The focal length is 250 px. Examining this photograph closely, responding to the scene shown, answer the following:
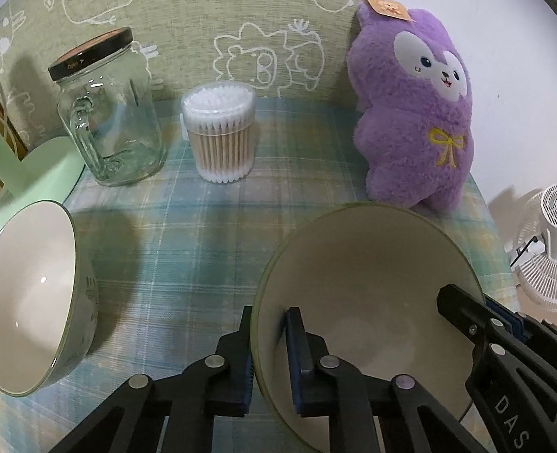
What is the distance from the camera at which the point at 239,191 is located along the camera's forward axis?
209mm

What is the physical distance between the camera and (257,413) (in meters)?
0.120

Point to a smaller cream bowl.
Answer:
(24, 298)

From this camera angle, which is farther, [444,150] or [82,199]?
[82,199]

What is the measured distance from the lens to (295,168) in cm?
22.9

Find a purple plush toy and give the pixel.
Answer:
(419, 121)

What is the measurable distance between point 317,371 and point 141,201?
0.199 m

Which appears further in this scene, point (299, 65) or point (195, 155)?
point (299, 65)

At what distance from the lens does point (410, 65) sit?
15.0cm

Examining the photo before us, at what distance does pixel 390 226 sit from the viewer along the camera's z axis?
0.129 m

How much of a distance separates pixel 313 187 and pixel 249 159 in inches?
2.42

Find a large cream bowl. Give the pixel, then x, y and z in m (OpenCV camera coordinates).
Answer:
[379, 274], at (0.063, 0.029, 0.142)

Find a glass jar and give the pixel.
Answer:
(112, 116)

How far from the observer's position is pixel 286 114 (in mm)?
268

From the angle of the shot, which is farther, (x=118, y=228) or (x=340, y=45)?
(x=340, y=45)

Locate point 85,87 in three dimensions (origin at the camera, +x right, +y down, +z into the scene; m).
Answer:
(-0.131, -0.102, 0.113)

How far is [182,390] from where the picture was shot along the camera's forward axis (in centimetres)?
5.7

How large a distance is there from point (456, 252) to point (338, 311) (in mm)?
80

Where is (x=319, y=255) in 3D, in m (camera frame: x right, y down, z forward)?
(0.022, 0.015, 0.130)

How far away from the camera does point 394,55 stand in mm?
152

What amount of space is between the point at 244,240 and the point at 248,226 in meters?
0.012
